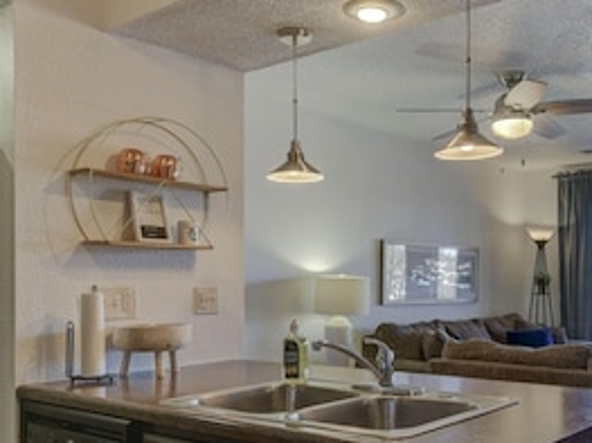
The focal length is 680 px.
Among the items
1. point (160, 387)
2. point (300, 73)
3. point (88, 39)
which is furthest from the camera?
point (300, 73)

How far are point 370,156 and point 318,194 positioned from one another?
736 millimetres

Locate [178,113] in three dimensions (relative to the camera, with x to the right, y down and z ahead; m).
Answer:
(-0.46, -0.43, 2.93)

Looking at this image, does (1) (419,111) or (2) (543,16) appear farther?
(1) (419,111)

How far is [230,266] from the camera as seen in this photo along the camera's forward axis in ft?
9.89

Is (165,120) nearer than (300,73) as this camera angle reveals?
Yes

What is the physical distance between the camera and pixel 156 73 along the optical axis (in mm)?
2884

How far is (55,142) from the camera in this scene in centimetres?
257

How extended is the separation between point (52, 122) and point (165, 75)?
524mm

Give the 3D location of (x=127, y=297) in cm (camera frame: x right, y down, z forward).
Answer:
(-63, 30, 269)

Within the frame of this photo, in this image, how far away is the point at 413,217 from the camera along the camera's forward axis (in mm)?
5981

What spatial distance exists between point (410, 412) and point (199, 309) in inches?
47.8

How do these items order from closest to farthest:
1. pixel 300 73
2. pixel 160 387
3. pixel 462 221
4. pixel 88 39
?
1. pixel 160 387
2. pixel 88 39
3. pixel 300 73
4. pixel 462 221

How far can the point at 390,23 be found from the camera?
253 centimetres

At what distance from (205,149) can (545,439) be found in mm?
2019

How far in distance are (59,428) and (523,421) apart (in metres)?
1.45

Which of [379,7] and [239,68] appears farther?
[239,68]

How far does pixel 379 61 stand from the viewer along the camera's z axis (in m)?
3.97

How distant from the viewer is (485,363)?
3372mm

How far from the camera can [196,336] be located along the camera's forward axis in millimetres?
2880

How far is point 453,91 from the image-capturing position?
4489 mm

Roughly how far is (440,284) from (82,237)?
4.12 meters

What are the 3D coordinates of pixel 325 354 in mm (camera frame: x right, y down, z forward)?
(235, 1006, 5040)
